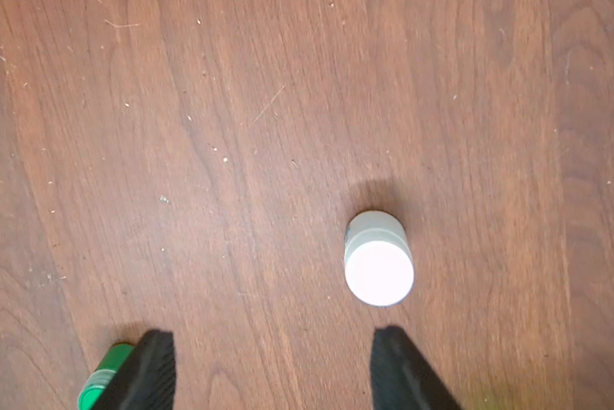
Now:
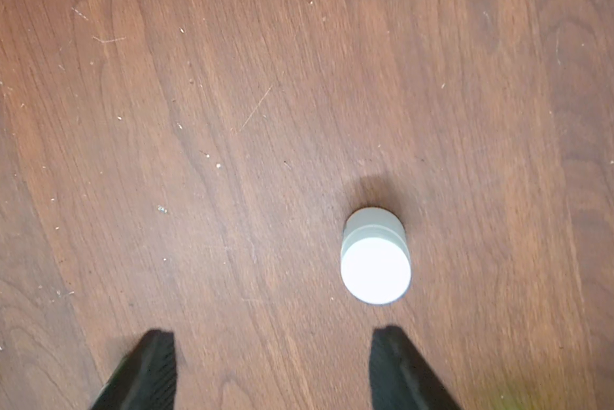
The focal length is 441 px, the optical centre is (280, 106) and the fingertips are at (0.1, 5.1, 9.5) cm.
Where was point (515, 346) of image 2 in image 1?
[502, 352]
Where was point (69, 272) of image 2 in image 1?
[62, 257]
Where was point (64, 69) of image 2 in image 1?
[72, 50]
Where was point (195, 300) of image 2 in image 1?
[191, 292]
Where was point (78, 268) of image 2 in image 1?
[71, 253]
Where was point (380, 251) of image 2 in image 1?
[387, 255]
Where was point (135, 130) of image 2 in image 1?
[142, 117]
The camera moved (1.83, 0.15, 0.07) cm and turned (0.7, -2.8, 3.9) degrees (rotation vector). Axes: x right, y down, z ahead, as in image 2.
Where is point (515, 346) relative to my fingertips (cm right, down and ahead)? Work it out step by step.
Same point in image 1: (502, 352)
Lens distortion: small
Without the rotation = (502, 352) rotated by (-0.7, 2.8, -3.9) degrees = (549, 349)
Parallax in x = 549 − 515 = 34 px
Pixels from centre = 549 − 280 = 269 px
Depth = (focal length × move right − pixels from centre × move ahead) / parallax = (441 × 1.83 − 269 × 0.07) / 34 = (807.03 − 18.83) / 34 = 788.2 / 34 = 23.2 cm
Right of the camera ≈ 12.4 cm
Down from the camera ≈ 11.8 cm
From the fingertips = (right, down, depth) − fingertips = (12.4, 11.8, 23.2) − (0.1, 5.1, 9.5) = (12.3, 6.7, 13.7) cm
Between the fingers? no
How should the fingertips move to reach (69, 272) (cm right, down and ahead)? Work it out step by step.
Same point in image 1: (62, 257)
Lens distortion: small
Without the rotation = (62, 257) rotated by (-0.7, 2.8, -3.9) degrees = (98, 273)
Parallax in x = 98 − 69 = 29 px
Pixels from centre = 98 − 280 = -182 px
Depth = (focal length × move right − pixels from centre × move ahead) / parallax = (441 × 1.83 − (-182) × 0.07) / 29 = (807.03 − (-12.74)) / 29 = 819.77 / 29 = 28.3 cm
Right of the camera ≈ -13.5 cm
Down from the camera ≈ 10.0 cm
From the fingertips = (right, down, depth) − fingertips = (-13.5, 10.0, 28.3) − (0.1, 5.1, 9.5) = (-13.6, 4.9, 18.8) cm
Between the fingers? no
